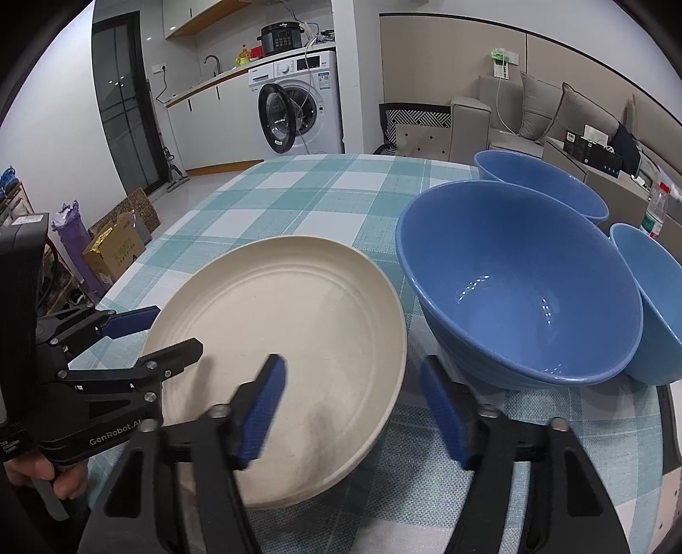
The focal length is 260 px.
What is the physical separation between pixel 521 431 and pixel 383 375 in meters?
0.084

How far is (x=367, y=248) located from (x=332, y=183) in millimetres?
193

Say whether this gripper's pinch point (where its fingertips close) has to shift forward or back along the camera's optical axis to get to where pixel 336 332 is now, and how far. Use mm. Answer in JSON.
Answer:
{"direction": "forward", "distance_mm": 47}

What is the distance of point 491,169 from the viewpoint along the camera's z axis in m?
0.260

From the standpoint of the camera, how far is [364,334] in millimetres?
168

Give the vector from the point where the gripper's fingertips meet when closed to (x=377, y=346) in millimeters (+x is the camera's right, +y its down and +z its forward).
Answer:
(13, -5, 28)

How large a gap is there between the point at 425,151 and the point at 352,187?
1768 mm

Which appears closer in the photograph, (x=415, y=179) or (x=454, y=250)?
(x=454, y=250)

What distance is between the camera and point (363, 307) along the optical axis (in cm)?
17.8

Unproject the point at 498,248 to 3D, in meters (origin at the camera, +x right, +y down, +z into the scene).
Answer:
(0.121, -0.039, 0.191)

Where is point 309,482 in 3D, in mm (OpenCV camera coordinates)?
(-22, 96, 107)

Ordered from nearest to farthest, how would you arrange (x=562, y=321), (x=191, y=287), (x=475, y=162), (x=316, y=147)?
(x=562, y=321) < (x=191, y=287) < (x=475, y=162) < (x=316, y=147)

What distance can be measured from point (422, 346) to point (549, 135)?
1.620 meters

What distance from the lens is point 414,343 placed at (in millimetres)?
187

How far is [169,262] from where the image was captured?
0.947 ft

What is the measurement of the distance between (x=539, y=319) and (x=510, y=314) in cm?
2.6

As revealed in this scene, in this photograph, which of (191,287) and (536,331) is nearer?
(536,331)

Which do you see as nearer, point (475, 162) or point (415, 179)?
point (475, 162)

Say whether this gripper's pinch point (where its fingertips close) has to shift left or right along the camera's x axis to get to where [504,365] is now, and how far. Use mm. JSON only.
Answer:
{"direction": "right", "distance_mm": 54}

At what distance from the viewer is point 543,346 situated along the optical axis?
0.152m

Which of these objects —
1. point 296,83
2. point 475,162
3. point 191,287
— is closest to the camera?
point 191,287

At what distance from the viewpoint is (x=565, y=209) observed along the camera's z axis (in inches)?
5.84

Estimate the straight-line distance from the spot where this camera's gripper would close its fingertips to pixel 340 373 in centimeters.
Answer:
3.3

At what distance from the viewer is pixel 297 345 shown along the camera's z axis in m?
0.178

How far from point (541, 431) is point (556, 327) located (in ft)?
0.421

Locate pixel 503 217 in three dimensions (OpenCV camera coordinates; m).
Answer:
(0.123, -0.063, 0.181)

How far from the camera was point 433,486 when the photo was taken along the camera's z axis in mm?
116
